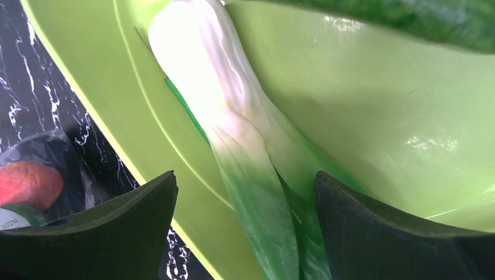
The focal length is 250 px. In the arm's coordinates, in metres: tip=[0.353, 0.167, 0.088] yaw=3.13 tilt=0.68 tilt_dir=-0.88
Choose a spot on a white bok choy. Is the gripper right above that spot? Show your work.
White bok choy: pixel (270, 161)
Where the gripper would land: (248, 171)
Error right in the picture ≈ 0.011 m
Error up in the picture ≈ 0.005 m
Picture right, in the arm's axes = (cos(yaw), sin(yaw)) = (cos(3.13), sin(3.13)) = (-1.000, 0.012)
Picture up, in the arm's axes = (-sin(yaw), cos(yaw)) = (-0.012, -1.000)
Move = error right × picture right + error up × picture up = 0.011 × (-1.000, 0.012) + 0.005 × (-0.012, -1.000) = (-0.011, -0.005) m
Target = tip + move = (0.353, 0.167) + (-0.011, -0.005) = (0.342, 0.162) m
Length of the move = √((-0.011)² + (-0.005)²) = 0.012 m
Lined up (within 0.02 m)? 0.012 < 0.02, so yes
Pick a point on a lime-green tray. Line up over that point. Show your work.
Lime-green tray: pixel (386, 95)
Where the gripper would land: (248, 171)
Error right in the picture ≈ 0.069 m
Error up in the picture ≈ 0.041 m
Picture right, in the arm's axes = (cos(yaw), sin(yaw)) = (cos(3.13), sin(3.13)) = (-1.000, 0.012)
Picture up, in the arm's axes = (-sin(yaw), cos(yaw)) = (-0.012, -1.000)
Move = error right × picture right + error up × picture up = 0.069 × (-1.000, 0.012) + 0.041 × (-0.012, -1.000) = (-0.069, -0.040) m
Target = tip + move = (0.353, 0.167) + (-0.069, -0.040) = (0.284, 0.127) m
Length of the move = √((-0.069)² + (-0.040)²) = 0.080 m
Already lined up (within 0.02 m)? 0.080 ≥ 0.02, so no
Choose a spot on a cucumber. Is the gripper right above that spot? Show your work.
Cucumber: pixel (452, 23)
Where the gripper would land: (248, 171)
Error right in the picture ≈ 0.093 m
Error up in the picture ≈ 0.084 m
Picture right, in the arm's axes = (cos(yaw), sin(yaw)) = (cos(3.13), sin(3.13)) = (-1.000, 0.012)
Picture up, in the arm's axes = (-sin(yaw), cos(yaw)) = (-0.012, -1.000)
Move = error right × picture right + error up × picture up = 0.093 × (-1.000, 0.012) + 0.084 × (-0.012, -1.000) = (-0.094, -0.083) m
Target = tip + move = (0.353, 0.167) + (-0.094, -0.083) = (0.259, 0.084) m
Length of the move = √((-0.094)² + (-0.083)²) = 0.125 m
Lined up (within 0.02 m)? 0.125 ≥ 0.02, so no
